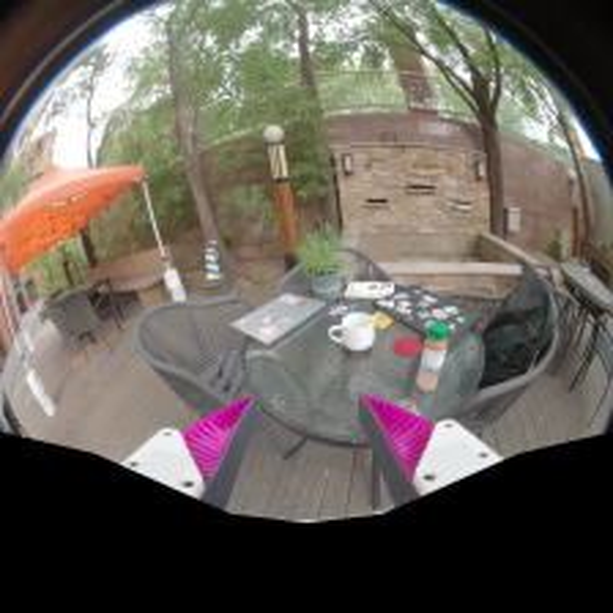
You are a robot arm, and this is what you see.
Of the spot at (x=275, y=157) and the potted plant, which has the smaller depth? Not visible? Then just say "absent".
the potted plant
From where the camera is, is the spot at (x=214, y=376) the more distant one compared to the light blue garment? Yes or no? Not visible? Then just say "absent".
absent
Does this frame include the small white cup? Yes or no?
yes
